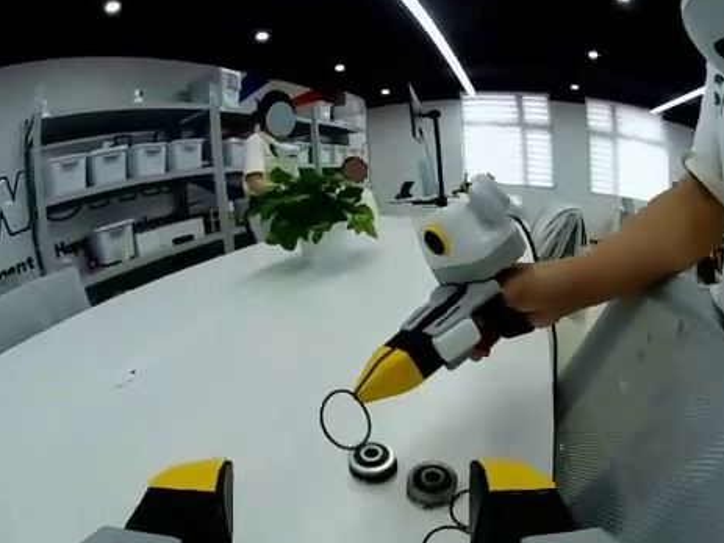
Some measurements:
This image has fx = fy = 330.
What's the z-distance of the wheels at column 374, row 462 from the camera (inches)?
Around 10 in.
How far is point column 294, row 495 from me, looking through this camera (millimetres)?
About 232 mm from the camera.
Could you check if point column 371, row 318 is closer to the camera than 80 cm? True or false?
true
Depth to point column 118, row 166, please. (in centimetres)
About 163 cm from the camera.
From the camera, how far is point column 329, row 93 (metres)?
It's about 4.49 m away.
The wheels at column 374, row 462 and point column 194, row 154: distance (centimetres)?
About 253 cm apart.
